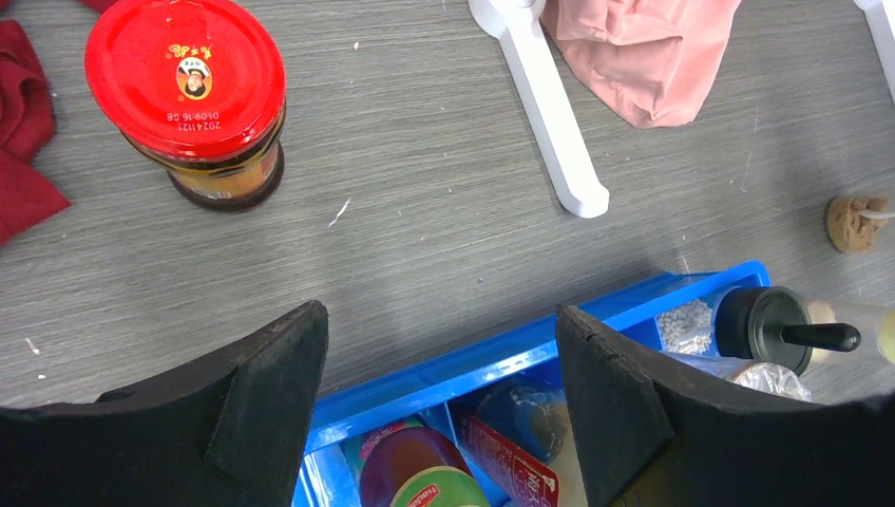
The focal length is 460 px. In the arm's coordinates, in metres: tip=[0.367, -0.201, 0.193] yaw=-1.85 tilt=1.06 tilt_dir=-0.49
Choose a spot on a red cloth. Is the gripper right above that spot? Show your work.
Red cloth: at (32, 201)
Where the gripper would land: (355, 318)
Error right in the image ≈ -0.174 m
Error up in the image ≈ 0.057 m
Image right, in the arm's axes = (cos(yaw), sin(yaw)) = (cos(-1.85), sin(-1.85)) = (-0.276, -0.961)
Image up, in the arm's axes = (-sin(yaw), cos(yaw)) = (0.961, -0.276)
Move = error right × image right + error up × image up = -0.174 × (-0.276, -0.961) + 0.057 × (0.961, -0.276) = (0.103, 0.151) m
New position = tip + move = (0.367, -0.201) + (0.103, 0.151) = (0.470, -0.050) m
Length of the move = √(0.103² + 0.151²) = 0.183 m
Lined up (within 0.02 m)? 0.183 ≥ 0.02, so no
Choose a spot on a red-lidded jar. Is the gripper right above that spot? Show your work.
Red-lidded jar: at (182, 58)
Where the gripper would land: (355, 318)
Error right in the image ≈ -0.089 m
Error up in the image ≈ 0.091 m
Image right, in the arm's axes = (cos(yaw), sin(yaw)) = (cos(-1.85), sin(-1.85)) = (-0.276, -0.961)
Image up, in the arm's axes = (-sin(yaw), cos(yaw)) = (0.961, -0.276)
Move = error right × image right + error up × image up = -0.089 × (-0.276, -0.961) + 0.091 × (0.961, -0.276) = (0.112, 0.060) m
New position = tip + move = (0.367, -0.201) + (0.112, 0.060) = (0.479, -0.141) m
Length of the move = √(0.112² + 0.060²) = 0.127 m
Lined up (within 0.02 m)? 0.127 ≥ 0.02, so no
